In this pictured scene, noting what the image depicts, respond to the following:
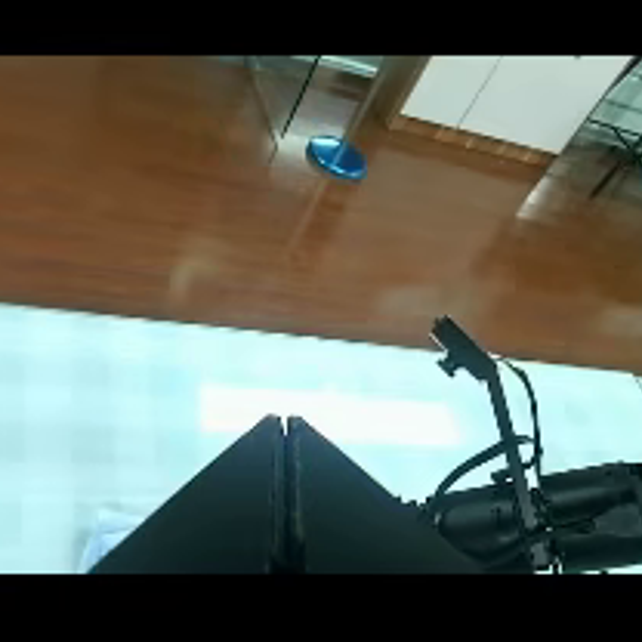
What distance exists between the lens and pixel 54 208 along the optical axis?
2095 mm

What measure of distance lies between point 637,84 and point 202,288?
2.569 metres

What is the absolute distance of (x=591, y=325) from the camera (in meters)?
2.840

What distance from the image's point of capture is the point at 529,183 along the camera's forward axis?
3.511m

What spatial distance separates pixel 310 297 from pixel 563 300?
113.1 centimetres

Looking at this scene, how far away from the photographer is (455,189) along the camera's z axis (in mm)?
3162

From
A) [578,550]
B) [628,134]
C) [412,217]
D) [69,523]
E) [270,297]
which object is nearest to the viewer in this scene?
[578,550]

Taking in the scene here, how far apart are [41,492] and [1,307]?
0.691 feet

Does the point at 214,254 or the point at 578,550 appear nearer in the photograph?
the point at 578,550

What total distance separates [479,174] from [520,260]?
22.90 inches

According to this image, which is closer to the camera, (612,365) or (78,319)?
(78,319)

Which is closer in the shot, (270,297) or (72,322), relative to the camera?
(72,322)

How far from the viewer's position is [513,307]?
271.5 centimetres

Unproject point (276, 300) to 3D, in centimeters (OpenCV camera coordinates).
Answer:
(-13.4, -6.0, 221.2)

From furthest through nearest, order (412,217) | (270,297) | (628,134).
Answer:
1. (628,134)
2. (412,217)
3. (270,297)

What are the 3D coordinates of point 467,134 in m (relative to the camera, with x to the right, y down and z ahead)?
(0.641, -0.819, 3.278)

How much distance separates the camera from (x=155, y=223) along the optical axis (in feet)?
7.323

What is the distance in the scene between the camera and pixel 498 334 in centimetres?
254.9

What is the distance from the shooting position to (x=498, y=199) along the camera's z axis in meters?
3.268

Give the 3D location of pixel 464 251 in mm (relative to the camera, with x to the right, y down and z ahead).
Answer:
(545, -264, 2842)

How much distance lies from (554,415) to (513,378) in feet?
0.222

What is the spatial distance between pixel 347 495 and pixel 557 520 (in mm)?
397

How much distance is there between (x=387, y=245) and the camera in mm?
2657
